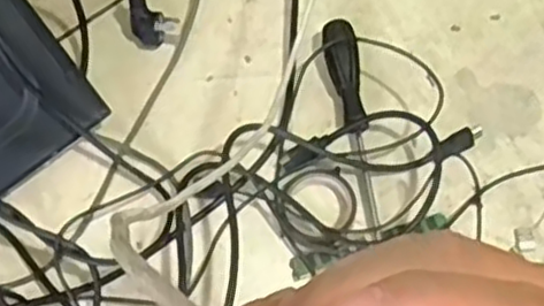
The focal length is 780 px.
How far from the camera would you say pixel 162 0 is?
70.9 cm

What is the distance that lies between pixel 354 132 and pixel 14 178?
278 mm

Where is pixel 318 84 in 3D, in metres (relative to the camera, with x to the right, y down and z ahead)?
(0.040, -0.060, 0.680)

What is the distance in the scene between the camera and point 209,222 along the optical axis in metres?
0.635

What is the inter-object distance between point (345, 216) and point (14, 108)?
274 millimetres

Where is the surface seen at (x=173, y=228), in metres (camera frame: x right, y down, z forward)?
(-0.077, 0.059, 0.612)

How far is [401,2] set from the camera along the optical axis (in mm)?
711

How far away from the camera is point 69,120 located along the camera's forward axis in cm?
62.5

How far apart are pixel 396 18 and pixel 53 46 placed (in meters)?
0.301

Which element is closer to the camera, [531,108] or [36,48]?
[36,48]

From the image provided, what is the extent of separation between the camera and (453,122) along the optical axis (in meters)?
0.666

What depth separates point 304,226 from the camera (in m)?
0.617

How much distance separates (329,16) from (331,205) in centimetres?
18.1

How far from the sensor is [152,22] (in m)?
0.682

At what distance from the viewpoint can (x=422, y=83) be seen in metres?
0.671

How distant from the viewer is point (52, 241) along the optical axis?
1.911 ft

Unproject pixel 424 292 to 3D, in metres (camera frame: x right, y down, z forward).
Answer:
(0.032, 0.029, 0.160)

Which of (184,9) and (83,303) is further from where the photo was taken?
(184,9)

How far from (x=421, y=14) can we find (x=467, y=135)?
5.29 inches

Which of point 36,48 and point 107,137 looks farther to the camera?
point 107,137

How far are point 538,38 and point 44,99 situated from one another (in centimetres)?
43.0
